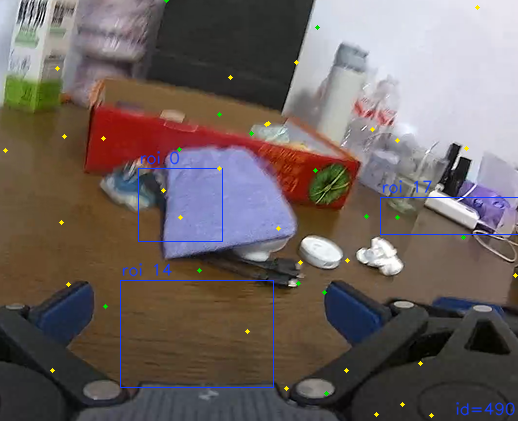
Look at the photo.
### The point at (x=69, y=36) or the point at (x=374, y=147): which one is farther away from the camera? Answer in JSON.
{"value": "point at (x=374, y=147)"}

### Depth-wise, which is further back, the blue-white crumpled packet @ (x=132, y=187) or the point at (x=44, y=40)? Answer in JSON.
{"value": "point at (x=44, y=40)"}

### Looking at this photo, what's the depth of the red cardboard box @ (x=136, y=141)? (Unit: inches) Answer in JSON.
{"value_in": 13}

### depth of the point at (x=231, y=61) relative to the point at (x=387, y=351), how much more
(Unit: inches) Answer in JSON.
{"value_in": 20}

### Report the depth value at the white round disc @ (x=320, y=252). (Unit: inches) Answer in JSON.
{"value_in": 13}

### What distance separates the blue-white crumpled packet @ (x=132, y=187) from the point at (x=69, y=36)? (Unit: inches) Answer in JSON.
{"value_in": 13}

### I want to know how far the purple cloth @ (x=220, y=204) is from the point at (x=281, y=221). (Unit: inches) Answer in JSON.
{"value_in": 2}

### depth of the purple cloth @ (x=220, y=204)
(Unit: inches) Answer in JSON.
{"value_in": 11}

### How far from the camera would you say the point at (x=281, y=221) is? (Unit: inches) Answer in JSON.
{"value_in": 11}

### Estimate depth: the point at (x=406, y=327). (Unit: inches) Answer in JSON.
{"value_in": 3}

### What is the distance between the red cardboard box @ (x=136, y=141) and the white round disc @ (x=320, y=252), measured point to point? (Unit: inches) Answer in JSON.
{"value_in": 8}

